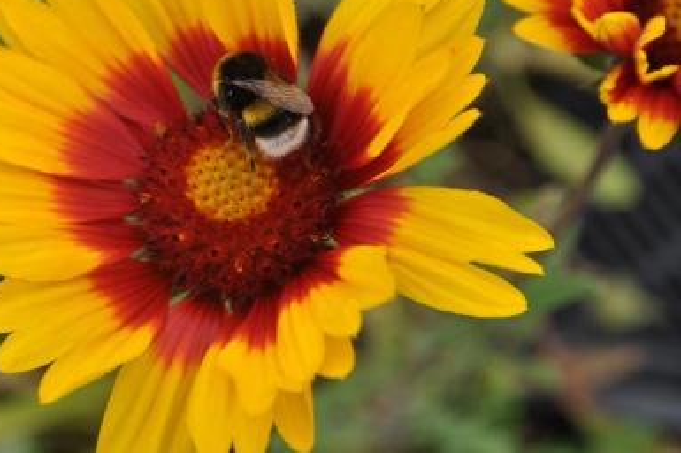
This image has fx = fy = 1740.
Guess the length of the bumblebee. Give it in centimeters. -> 1.5 cm
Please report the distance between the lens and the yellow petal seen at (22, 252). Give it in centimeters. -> 21.8 cm
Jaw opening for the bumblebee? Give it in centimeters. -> 0.9 cm
